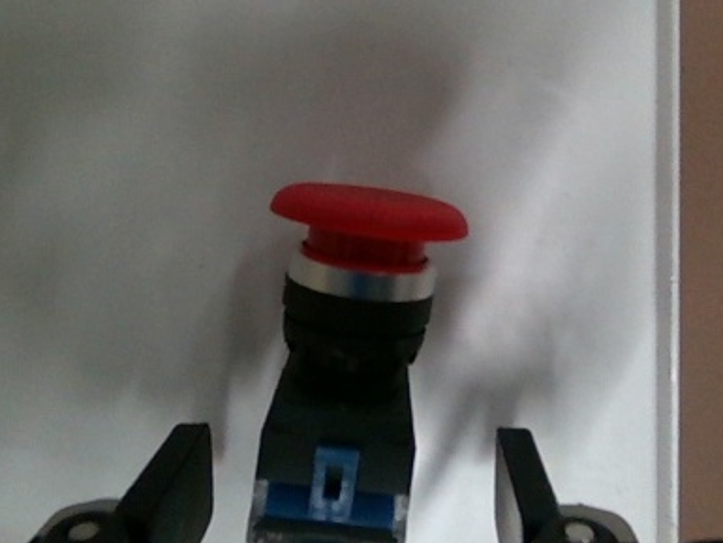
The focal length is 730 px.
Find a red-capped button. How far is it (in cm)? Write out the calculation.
Location: (367, 228)
Opposite edges: (290, 219), (457, 240)
Size in the image = √((457 - 290)² + (240 - 219)²) = 168 px
Physical size ≈ 3.3 cm
Depth = focal length × physical size / size in the image = 730 × 3.3 / 168 = 14.3 cm
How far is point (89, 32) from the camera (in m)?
0.164
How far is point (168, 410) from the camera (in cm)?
16.6
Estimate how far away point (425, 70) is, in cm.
16.5
